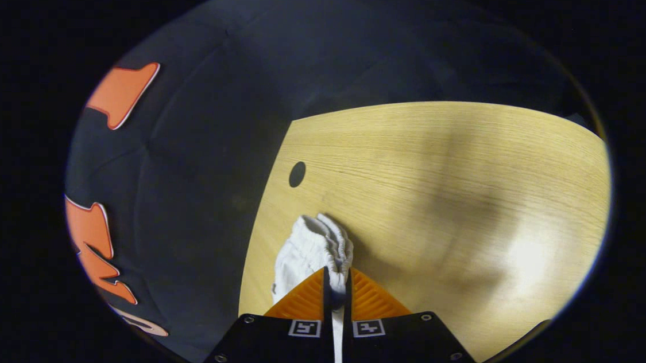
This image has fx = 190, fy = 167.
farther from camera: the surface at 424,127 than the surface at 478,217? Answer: yes
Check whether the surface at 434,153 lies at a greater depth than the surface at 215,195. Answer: no
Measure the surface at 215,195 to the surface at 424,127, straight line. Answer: roughly 42.0 centimeters
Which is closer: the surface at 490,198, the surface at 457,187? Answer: the surface at 490,198
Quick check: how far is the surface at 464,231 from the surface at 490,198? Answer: roughly 4.2 centimeters
